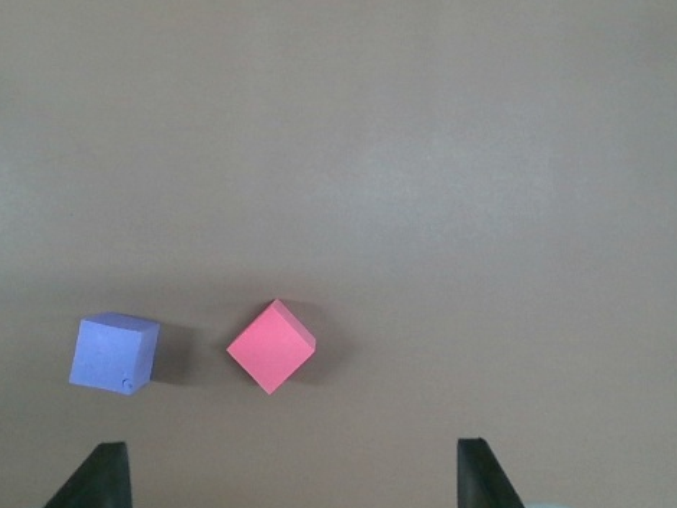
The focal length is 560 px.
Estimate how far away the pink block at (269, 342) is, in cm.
52.5
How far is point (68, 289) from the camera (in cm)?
57.7
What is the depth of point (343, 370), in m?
0.579
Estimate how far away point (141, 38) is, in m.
0.569
